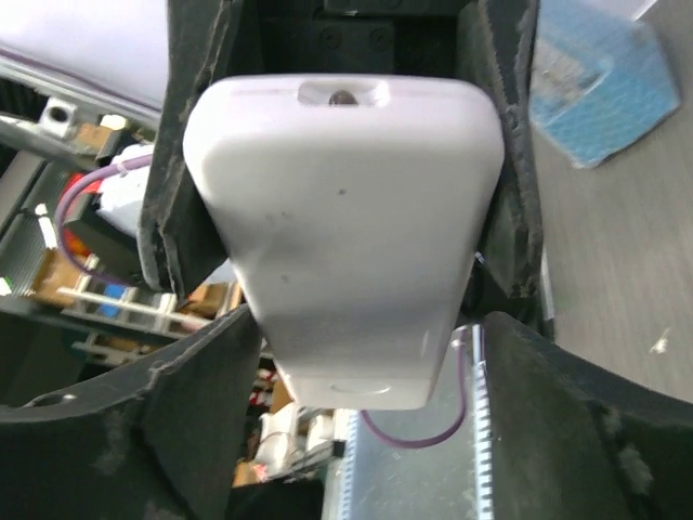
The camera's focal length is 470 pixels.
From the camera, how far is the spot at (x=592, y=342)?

Somewhere near 38.4 centimeters.

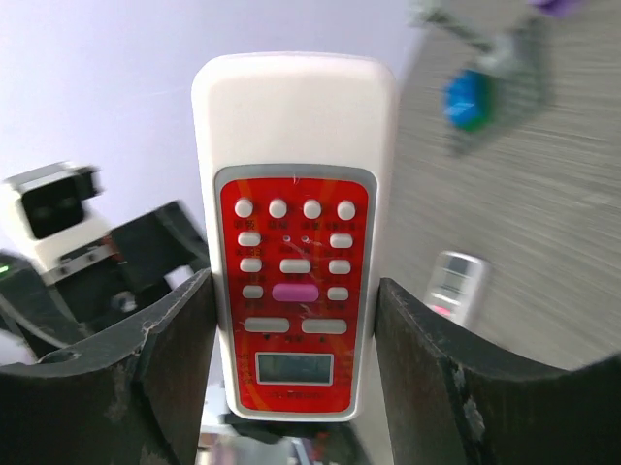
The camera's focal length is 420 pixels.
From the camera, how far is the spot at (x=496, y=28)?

Somewhere near 52.2 centimeters.

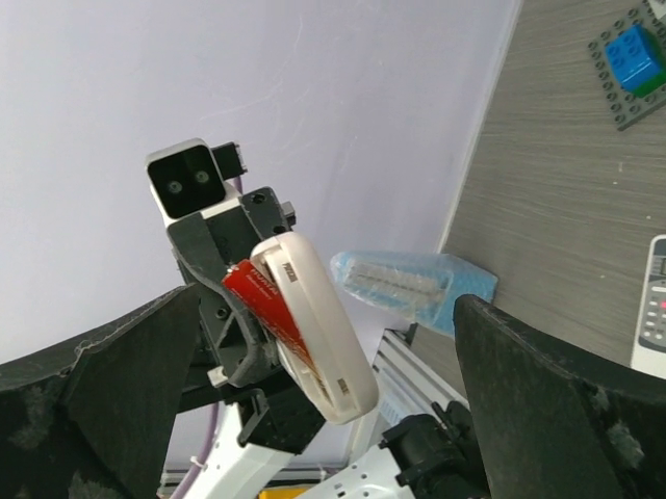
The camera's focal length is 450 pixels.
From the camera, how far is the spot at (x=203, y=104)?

Somewhere near 61.0 centimeters.

